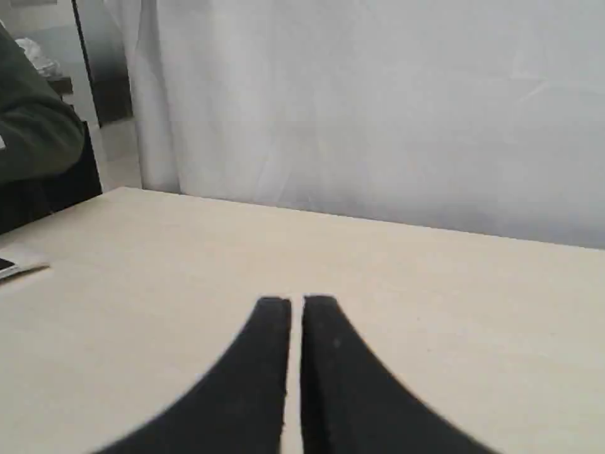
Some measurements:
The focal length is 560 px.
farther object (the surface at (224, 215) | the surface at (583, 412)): the surface at (224, 215)
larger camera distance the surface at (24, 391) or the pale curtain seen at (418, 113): the pale curtain seen at (418, 113)
